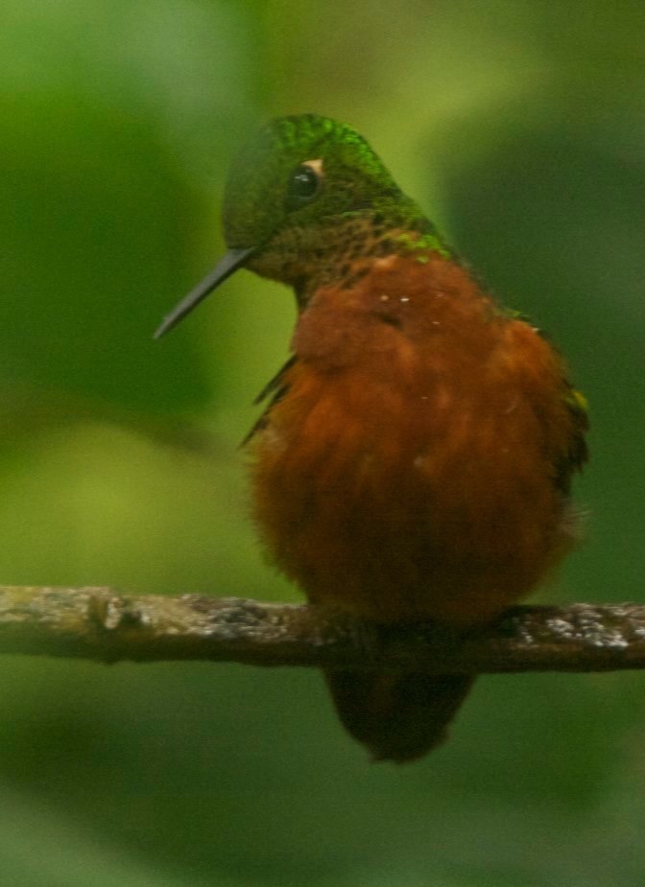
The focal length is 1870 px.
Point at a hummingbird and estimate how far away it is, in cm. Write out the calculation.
Position in the image: (395, 421)
Endpoints: (314, 114), (443, 737)
Span in pixels = √((443 - 314)² + (737 - 114)²) = 636 px
Real span ≈ 7.9 cm
Depth = focal length × real span / span in pixels = 1870 × 7.9 / 636 = 23.2 cm
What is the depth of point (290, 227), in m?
0.238
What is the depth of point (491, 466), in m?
0.227
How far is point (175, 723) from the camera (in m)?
0.174
